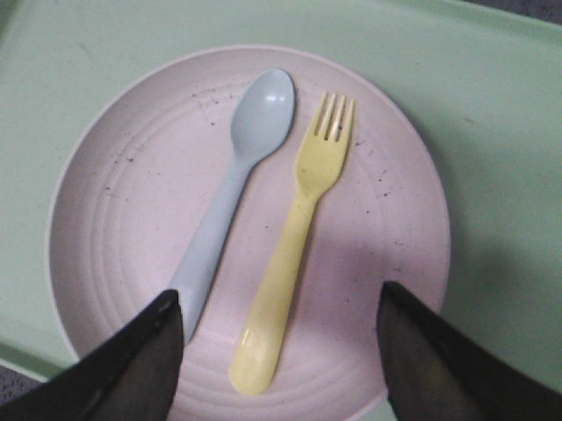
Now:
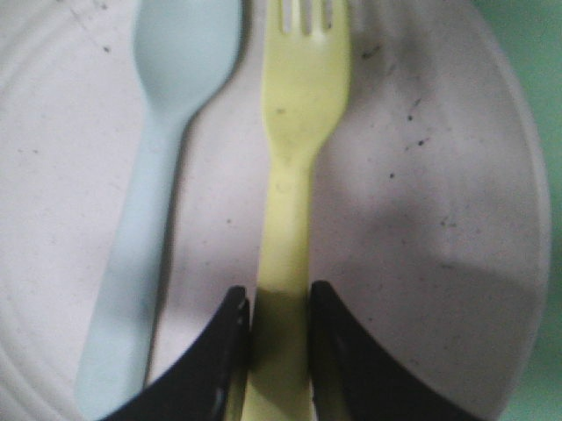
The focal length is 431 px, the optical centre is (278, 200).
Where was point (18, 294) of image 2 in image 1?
[128, 257]
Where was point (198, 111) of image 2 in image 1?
[259, 162]
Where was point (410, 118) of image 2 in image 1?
[380, 180]
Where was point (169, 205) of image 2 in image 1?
[233, 212]
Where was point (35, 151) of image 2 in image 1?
[158, 173]
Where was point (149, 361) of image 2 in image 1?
[203, 309]
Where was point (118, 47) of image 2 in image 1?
[220, 123]
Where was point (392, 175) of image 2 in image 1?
[367, 212]
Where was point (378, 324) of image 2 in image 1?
[352, 303]
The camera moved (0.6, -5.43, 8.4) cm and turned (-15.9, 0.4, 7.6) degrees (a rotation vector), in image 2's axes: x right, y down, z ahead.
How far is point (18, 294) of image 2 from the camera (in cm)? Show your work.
Match in image 1: (128, 257)
Lens distortion: small
With the camera's turn undone = (128, 257) rotated by (15.9, -0.4, -7.6) degrees = (126, 157)
Disparity in y = 157 - 294 = -137 px
Pixels from centre = 157 - 200 = -43 px
Depth = (focal length * move down - pixels from centre * move ahead) / disparity = (431 * (-5.43) - (-43) * 8.4) / (-137) = (-2340.33 - (-361.2)) / (-137) = -1979.13 / (-137) = 14.4 cm
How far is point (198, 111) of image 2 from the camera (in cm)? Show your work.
Match in image 1: (259, 162)
Lens distortion: small
With the camera's turn undone = (259, 162) rotated by (15.9, -0.4, -7.6) degrees = (241, 39)
Disparity in y = 39 - 111 = -72 px
Pixels from centre = 39 - 200 = -161 px
Depth = (focal length * move down - pixels from centre * move ahead) / disparity = (431 * (-5.43) - (-161) * 8.4) / (-72) = (-2340.33 - (-1352.4)) / (-72) = -987.93 / (-72) = 13.7 cm
